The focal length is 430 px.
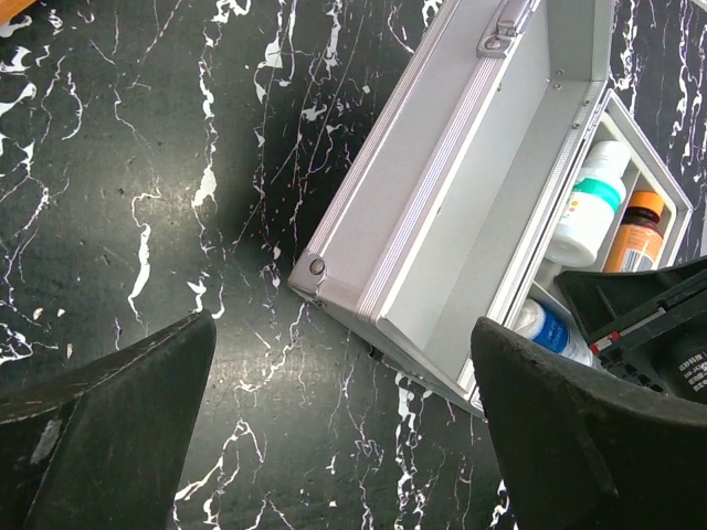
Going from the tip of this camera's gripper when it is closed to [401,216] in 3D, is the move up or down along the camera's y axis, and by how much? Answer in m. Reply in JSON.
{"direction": "up", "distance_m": 0.037}

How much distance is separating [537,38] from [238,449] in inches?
14.06

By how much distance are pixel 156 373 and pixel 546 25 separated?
1.049ft

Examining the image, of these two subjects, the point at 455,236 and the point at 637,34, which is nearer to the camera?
the point at 455,236

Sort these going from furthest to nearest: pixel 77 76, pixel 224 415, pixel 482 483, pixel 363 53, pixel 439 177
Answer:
pixel 482 483, pixel 363 53, pixel 224 415, pixel 77 76, pixel 439 177

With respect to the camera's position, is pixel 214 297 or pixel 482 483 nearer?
pixel 214 297

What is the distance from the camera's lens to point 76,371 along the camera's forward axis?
0.303ft

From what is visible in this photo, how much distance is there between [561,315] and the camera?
1.079ft

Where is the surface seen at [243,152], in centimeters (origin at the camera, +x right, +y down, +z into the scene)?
(-7.3, -8.2, 30.8)

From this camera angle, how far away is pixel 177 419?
0.117 m

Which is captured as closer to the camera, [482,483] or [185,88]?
[185,88]

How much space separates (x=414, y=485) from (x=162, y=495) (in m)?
0.349

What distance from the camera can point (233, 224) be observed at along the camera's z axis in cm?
30.8

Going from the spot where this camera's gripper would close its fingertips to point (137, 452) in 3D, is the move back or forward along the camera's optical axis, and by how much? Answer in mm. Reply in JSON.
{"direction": "back", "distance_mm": 54}

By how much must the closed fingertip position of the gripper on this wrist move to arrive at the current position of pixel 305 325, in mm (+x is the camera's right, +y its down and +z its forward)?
(-30, 26, 191)

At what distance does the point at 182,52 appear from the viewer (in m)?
0.285

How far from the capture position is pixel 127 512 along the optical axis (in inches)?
3.60

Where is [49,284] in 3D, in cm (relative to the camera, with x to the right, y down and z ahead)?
(-17.8, 1.0, 25.8)

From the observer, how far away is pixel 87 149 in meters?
0.262

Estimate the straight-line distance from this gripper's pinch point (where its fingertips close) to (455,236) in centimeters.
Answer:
15.9

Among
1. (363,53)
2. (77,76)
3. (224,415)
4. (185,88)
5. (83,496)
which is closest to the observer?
(83,496)

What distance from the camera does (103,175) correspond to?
0.878 feet

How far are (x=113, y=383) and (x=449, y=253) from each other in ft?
0.757

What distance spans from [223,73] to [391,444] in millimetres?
332

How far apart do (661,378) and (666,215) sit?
7.37 inches

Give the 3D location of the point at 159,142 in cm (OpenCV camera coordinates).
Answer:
(-12.2, -8.2, 28.1)

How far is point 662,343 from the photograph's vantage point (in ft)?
0.841
